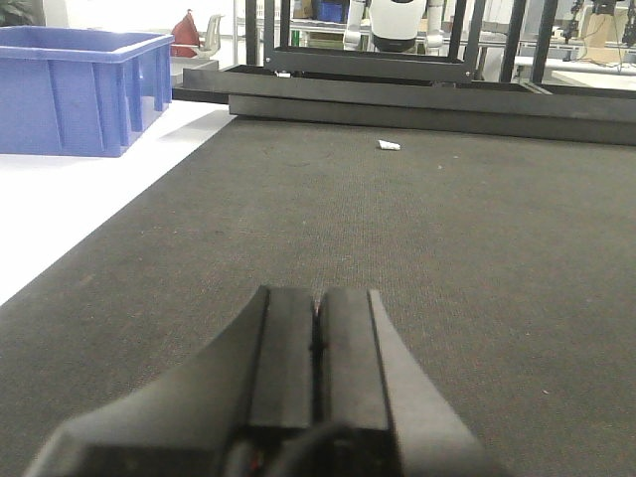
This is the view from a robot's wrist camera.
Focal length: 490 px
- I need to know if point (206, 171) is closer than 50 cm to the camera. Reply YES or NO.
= NO
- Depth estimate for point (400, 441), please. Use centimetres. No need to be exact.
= 7
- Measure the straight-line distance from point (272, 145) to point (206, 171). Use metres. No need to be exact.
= 0.16
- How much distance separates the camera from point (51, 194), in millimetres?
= 628
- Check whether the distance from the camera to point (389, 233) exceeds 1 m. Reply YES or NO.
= NO
